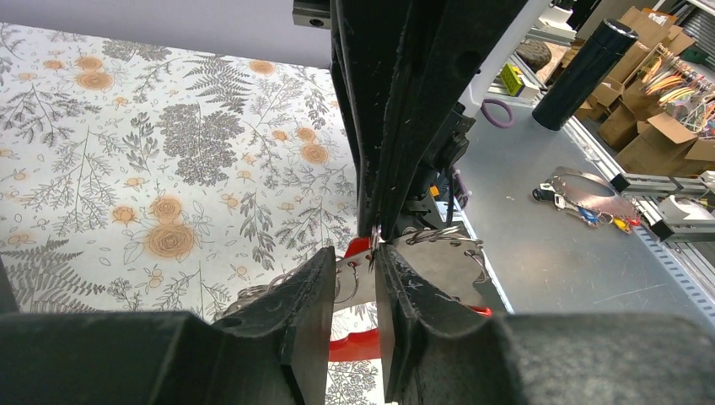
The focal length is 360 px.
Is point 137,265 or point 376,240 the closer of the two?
point 376,240

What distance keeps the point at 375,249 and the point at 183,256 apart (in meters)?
0.28

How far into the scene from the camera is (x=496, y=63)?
14.27 inches

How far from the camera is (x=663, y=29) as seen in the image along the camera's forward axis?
2.85m

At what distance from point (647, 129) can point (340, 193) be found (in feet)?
9.14

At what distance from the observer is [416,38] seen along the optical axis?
97 millimetres

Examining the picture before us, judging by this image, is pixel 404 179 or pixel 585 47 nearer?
pixel 404 179

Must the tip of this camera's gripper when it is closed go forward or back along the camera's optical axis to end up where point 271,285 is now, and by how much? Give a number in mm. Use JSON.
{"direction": "forward", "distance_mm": 179}

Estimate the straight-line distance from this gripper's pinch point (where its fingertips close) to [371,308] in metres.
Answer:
0.24

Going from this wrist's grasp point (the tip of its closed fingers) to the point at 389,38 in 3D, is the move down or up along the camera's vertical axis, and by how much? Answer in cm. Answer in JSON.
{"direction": "up", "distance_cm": 6.3}

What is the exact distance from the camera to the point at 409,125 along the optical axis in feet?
0.38

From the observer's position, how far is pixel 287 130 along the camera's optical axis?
521 mm

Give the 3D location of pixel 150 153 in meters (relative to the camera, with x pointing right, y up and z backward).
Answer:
(-0.246, 0.063, -0.424)

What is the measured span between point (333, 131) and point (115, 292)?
350 millimetres

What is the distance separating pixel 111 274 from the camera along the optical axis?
0.32 m

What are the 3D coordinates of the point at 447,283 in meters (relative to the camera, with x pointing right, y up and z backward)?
(0.039, -0.035, -0.161)

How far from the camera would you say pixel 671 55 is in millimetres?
2791

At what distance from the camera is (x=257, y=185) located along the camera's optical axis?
17.30 inches

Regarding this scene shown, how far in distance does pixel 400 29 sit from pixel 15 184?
43.3cm

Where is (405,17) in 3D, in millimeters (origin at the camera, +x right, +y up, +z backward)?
(12, 48, -92)

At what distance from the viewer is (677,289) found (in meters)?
0.54

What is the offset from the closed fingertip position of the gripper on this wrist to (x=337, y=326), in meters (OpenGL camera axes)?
(-0.019, -0.099, -0.203)

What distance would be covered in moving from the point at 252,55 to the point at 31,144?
0.36m

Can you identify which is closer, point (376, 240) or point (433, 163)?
point (376, 240)

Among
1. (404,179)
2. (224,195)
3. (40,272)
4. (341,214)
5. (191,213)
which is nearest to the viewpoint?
(404,179)

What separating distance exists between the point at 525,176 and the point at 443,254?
0.53 meters

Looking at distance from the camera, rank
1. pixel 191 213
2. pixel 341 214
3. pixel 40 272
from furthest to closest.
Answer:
1. pixel 341 214
2. pixel 191 213
3. pixel 40 272
